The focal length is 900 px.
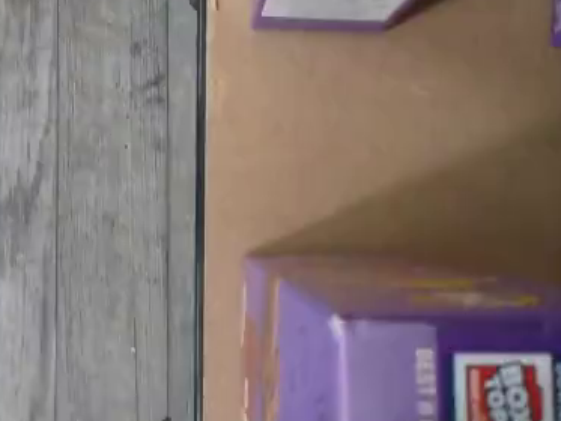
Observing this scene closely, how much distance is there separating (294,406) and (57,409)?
0.795 ft

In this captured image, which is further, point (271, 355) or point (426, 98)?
point (426, 98)

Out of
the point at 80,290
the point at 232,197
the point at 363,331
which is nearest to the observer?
the point at 363,331

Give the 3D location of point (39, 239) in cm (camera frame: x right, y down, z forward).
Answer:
(-10.2, 1.2, 37.8)

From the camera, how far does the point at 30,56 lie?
14.87 inches

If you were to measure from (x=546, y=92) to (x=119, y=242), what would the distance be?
18.0cm

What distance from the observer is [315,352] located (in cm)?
13.7

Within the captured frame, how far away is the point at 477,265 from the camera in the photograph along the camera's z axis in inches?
12.70

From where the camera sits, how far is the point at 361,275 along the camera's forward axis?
195mm

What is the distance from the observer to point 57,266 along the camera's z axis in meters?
0.378

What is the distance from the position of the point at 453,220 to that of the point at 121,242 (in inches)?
5.56

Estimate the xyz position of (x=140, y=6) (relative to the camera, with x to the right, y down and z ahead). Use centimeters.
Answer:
(-6.0, -8.7, 38.2)

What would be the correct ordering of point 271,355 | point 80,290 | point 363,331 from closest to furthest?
1. point 363,331
2. point 271,355
3. point 80,290

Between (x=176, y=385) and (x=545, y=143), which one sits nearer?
(x=545, y=143)

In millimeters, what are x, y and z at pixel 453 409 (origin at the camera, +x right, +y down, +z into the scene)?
(22, 25, 118)

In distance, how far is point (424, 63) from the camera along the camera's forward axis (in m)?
0.321

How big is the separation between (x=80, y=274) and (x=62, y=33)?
0.336 ft

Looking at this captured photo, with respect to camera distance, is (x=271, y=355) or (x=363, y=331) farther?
(x=271, y=355)

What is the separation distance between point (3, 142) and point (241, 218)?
12.3cm

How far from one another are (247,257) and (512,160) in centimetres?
9.9

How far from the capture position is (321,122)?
319 millimetres

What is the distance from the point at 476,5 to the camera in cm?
32.1

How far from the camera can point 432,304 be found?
131 mm
